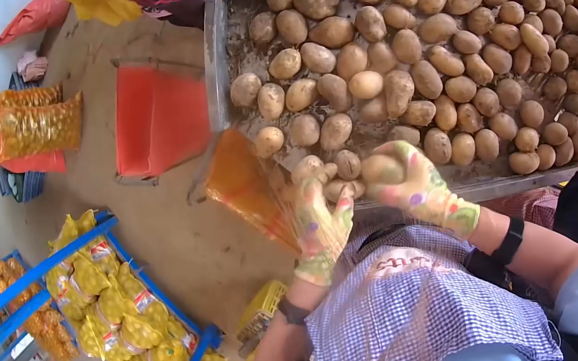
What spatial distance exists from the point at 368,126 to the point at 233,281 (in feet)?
4.66

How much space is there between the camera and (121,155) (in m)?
0.75

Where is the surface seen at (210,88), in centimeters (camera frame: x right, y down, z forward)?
(-14.7, -16.2, 47.8)

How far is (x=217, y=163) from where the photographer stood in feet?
2.74

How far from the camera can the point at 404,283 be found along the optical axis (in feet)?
0.76

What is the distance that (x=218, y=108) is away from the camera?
491 millimetres

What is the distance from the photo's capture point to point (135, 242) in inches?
67.10

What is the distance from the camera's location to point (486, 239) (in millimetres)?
277

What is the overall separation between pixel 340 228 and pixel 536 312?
0.846 ft

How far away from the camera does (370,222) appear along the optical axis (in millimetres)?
579

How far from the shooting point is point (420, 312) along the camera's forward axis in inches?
7.80

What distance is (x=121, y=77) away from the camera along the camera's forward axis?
679 mm

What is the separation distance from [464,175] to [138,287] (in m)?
1.81

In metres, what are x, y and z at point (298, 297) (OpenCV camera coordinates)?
(0.008, 0.155, 0.354)

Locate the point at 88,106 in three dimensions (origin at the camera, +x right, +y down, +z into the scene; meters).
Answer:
(-1.493, -0.502, 1.614)
